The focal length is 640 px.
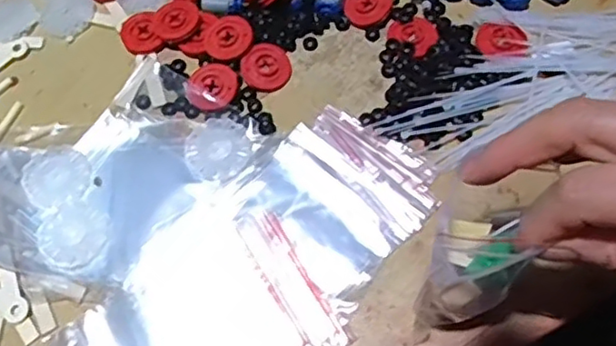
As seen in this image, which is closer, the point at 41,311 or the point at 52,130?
the point at 41,311

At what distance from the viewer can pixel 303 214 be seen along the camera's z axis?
367 mm

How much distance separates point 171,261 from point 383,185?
5.11 inches

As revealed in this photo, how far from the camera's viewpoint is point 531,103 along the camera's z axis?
39.6cm

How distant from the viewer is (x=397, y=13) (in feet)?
1.40

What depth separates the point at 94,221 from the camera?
1.236 feet

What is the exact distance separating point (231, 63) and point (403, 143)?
4.82 inches

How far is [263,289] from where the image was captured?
0.35 metres

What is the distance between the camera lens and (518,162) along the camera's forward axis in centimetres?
25.3

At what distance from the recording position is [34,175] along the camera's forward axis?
0.38 meters

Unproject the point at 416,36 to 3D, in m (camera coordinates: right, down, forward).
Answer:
(0.071, -0.090, 0.416)

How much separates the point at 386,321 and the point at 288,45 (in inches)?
7.42

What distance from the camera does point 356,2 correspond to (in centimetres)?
42.7

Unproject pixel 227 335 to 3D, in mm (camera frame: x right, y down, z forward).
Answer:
(-44, 87, 348)

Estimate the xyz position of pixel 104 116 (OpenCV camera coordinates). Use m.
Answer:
(-0.131, -0.037, 0.403)

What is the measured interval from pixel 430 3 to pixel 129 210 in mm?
238

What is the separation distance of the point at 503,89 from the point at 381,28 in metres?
0.09

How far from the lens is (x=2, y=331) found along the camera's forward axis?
35.4 cm

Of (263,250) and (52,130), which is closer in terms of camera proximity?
(263,250)

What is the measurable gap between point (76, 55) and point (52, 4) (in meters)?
0.05
